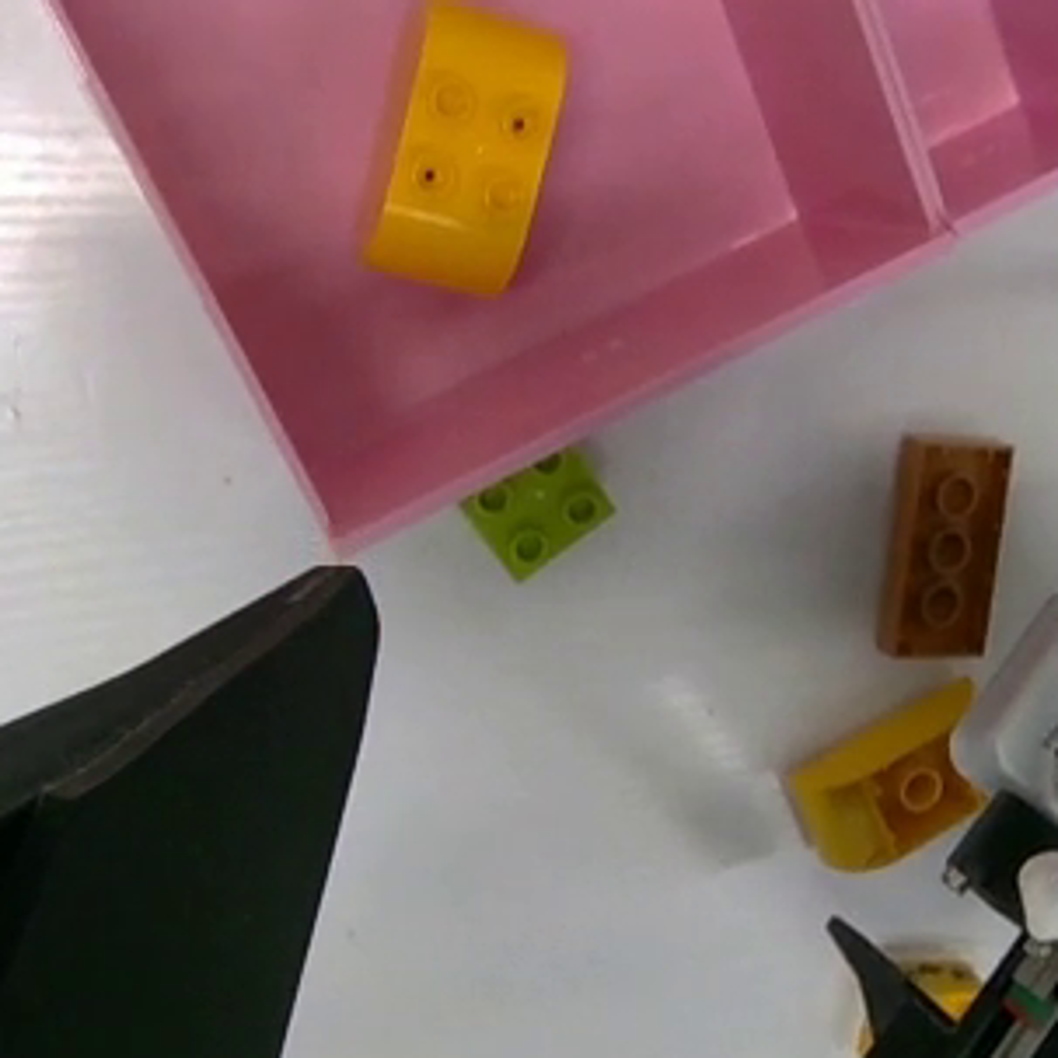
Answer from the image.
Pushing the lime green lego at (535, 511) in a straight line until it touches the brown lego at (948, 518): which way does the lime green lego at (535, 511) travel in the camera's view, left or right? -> right
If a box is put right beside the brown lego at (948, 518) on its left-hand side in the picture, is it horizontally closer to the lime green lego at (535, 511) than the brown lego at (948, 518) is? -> yes
